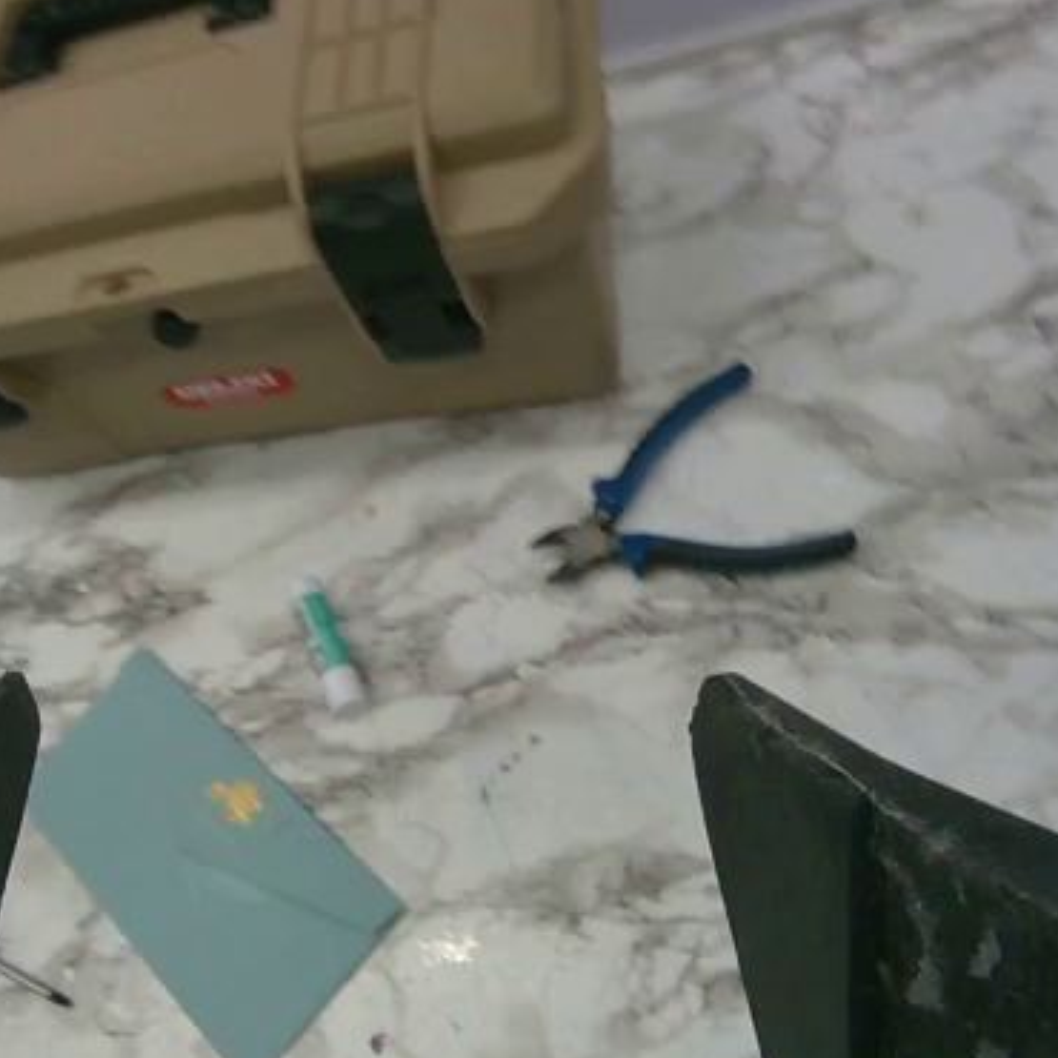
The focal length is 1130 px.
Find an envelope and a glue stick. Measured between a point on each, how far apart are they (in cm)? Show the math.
Envelope: pixel (253, 910), depth: about 55.1 cm
Glue stick: pixel (327, 647), depth: about 59.4 cm
Difference in the image plane: about 13.0 cm
Depth difference = 59.4 - 55.1 = 4.3 cm
Distance = sqrt(difference in the image plane^2 + depth difference^2) = sqrt(13.0^2 + 4.3^2) = 13.7 cm
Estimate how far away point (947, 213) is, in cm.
59.7
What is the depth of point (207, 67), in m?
0.507
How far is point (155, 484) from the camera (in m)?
0.696
